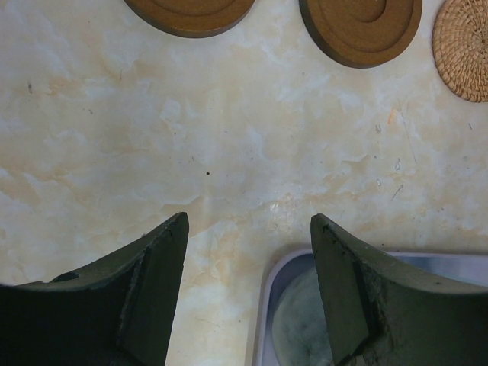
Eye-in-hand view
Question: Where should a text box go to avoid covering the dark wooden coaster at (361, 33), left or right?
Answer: Left

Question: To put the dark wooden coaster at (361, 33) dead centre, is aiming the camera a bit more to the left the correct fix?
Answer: No

